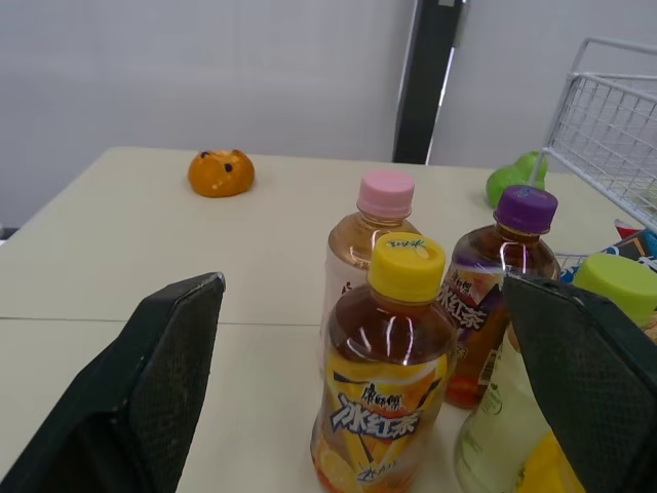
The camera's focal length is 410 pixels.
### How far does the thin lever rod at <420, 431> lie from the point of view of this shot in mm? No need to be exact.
no thin lever rod in view

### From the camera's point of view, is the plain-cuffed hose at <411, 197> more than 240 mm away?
plain-cuffed hose not found

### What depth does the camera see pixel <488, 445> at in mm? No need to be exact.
208 mm

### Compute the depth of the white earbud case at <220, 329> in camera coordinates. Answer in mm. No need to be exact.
not in this picture

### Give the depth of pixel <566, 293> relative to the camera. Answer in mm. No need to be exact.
79 mm

